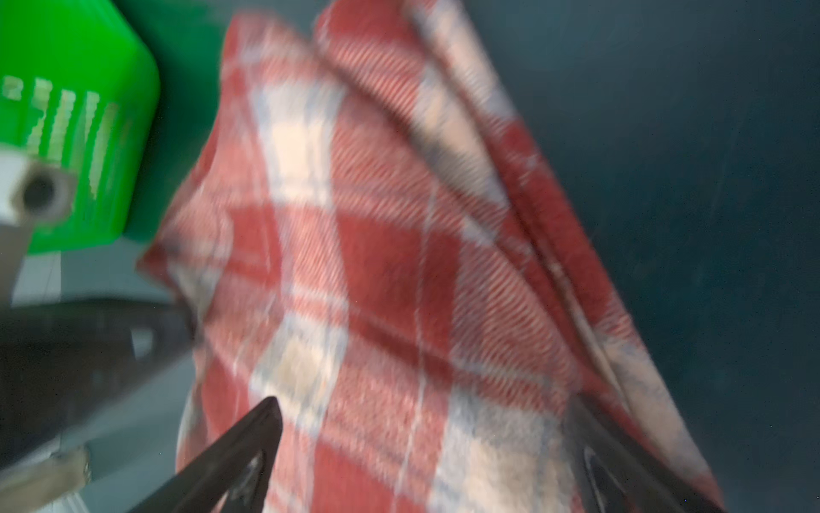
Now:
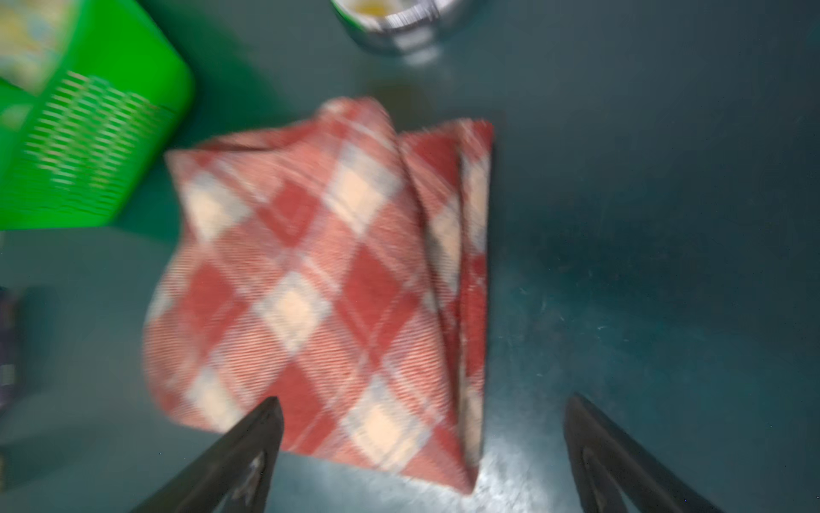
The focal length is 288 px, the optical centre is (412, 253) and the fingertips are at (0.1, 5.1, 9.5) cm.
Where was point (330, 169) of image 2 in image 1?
[258, 151]
